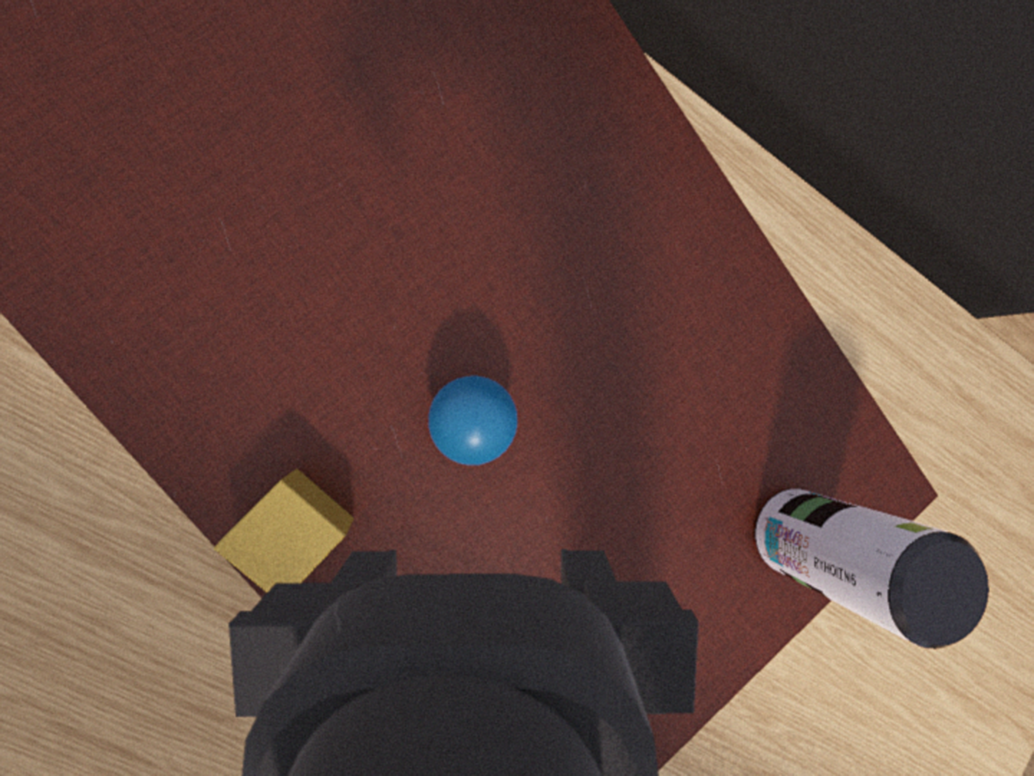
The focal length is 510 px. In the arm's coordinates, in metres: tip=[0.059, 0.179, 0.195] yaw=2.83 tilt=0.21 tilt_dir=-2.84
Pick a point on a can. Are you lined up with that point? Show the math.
Can: at (878, 565)
Where the gripper would land: (449, 468)
Gap right in the picture: about 0.235 m
Gap up in the picture: about -0.043 m
Picture right, in the arm's axes = (cos(yaw), sin(yaw)) = (cos(2.83), sin(2.83)) = (-0.952, 0.307)
Picture up, in the arm's axes = (-sin(yaw), cos(yaw)) = (-0.307, -0.952)
Move = gap right * picture right + gap up * picture up = 0.235 * (-0.952, 0.307) + (-0.043) * (-0.307, -0.952) = (-0.211, 0.113) m
Target = tip + move = (0.059, 0.179) + (-0.211, 0.113) = (-0.152, 0.292) m
Length of the move = sqrt((-0.211)^2 + 0.113^2) = 0.239 m
Lined up (within 0.02 m)? 0.239 >= 0.02, so no
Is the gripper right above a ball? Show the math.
Ball: at (473, 420)
Where the gripper would land: (449, 468)
Gap right in the picture: about 0.011 m
Gap up in the picture: about 0.037 m
Picture right, in the arm's axes = (cos(yaw), sin(yaw)) = (cos(2.83), sin(2.83)) = (-0.952, 0.307)
Picture up, in the arm's axes = (-sin(yaw), cos(yaw)) = (-0.307, -0.952)
Move = gap right * picture right + gap up * picture up = 0.011 * (-0.952, 0.307) + 0.037 * (-0.307, -0.952) = (-0.022, -0.032) m
Target = tip + move = (0.059, 0.179) + (-0.022, -0.032) = (0.037, 0.147) m
Length of the move = sqrt((-0.022)^2 + (-0.032)^2) = 0.039 m
Lined up (within 0.02 m)? 0.039 >= 0.02, so no
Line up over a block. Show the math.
Block: at (286, 532)
Where the gripper would land: (449, 468)
Gap right in the picture: about -0.096 m
Gap up in the picture: about -0.028 m
Picture right, in the arm's axes = (cos(yaw), sin(yaw)) = (cos(2.83), sin(2.83)) = (-0.952, 0.307)
Picture up, in the arm's axes = (-sin(yaw), cos(yaw)) = (-0.307, -0.952)
Move = gap right * picture right + gap up * picture up = -0.096 * (-0.952, 0.307) + (-0.028) * (-0.307, -0.952) = (0.100, -0.003) m
Target = tip + move = (0.059, 0.179) + (0.100, -0.003) = (0.159, 0.176) m
Length of the move = sqrt(0.100^2 + (-0.003)^2) = 0.100 m
Lined up already (within 0.02 m)? 0.100 >= 0.02, so no
